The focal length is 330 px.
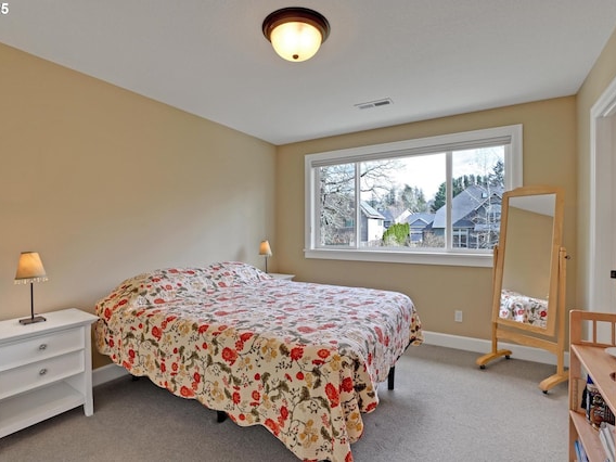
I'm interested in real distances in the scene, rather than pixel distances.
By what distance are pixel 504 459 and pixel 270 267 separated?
3.47 meters

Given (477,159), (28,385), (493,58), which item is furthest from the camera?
(477,159)

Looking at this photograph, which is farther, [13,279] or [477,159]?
[477,159]

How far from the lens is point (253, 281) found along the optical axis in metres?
3.51

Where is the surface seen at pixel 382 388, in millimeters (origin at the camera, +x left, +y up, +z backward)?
(-603, -1282, -2715)

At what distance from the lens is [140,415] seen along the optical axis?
2.29 metres

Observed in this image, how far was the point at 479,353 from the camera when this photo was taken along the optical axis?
3.46 metres

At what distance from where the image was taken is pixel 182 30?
2.09m

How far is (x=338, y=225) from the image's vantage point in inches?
177

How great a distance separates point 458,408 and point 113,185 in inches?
129

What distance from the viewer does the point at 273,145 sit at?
189 inches

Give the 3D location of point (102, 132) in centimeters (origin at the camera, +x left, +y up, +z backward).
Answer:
(174, 83, -281)

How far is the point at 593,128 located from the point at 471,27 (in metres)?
1.32

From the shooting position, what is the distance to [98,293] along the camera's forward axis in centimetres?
278

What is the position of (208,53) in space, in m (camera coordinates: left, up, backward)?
(0.70, 1.26, -2.36)

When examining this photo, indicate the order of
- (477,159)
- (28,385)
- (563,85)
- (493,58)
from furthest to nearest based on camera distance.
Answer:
(477,159) → (563,85) → (493,58) → (28,385)

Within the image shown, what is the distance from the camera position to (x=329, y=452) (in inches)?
59.1

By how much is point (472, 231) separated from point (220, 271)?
2.68m

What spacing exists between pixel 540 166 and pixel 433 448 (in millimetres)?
2724

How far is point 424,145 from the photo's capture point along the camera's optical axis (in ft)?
12.4

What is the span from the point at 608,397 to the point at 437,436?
1.24 m

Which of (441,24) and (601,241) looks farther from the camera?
(601,241)

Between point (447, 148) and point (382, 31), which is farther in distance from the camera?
point (447, 148)
